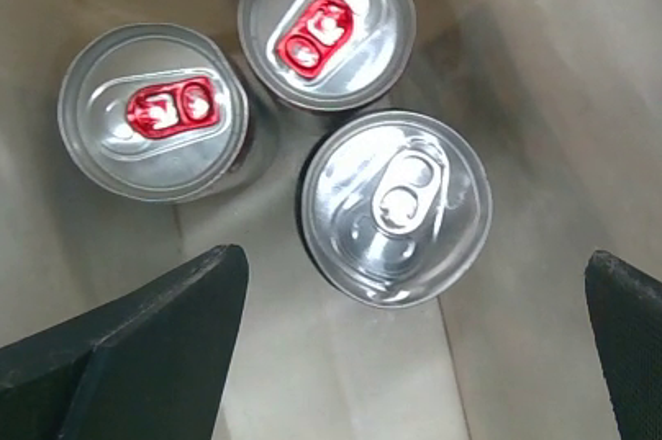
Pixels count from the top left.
- Tell me how far into the scene the silver-topped can at (394, 192) sits, measured from the camera. (Unit: cm) A rough figure will do.
- About 18 centimeters
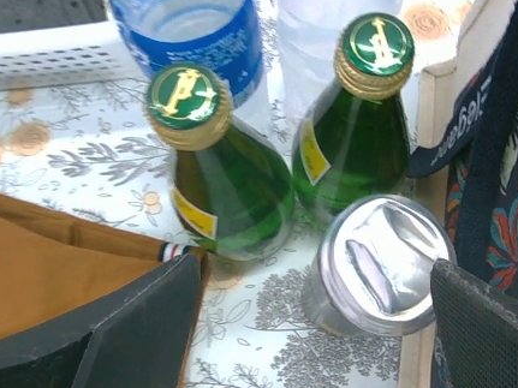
- Tell me how far into the scene the white basket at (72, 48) sits, measured from the camera. (Unit: cm) A rough figure will do.
- About 25 centimeters
